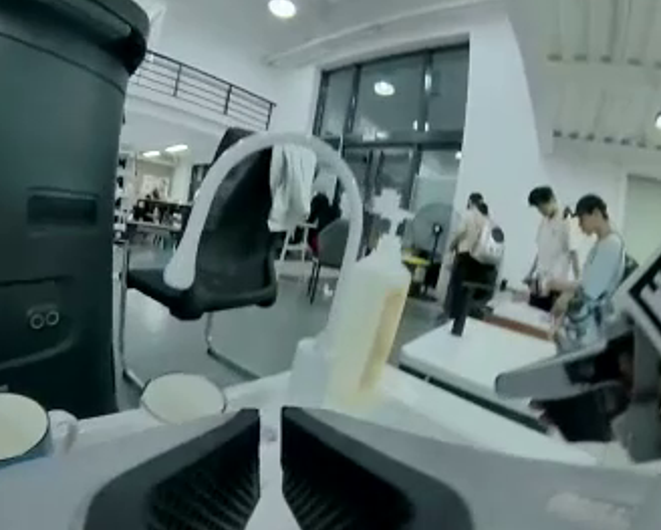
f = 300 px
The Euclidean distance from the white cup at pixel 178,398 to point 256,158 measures 0.8 metres.
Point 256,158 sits 0.9 metres from the camera.
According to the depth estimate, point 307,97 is 6.4 metres from the camera.
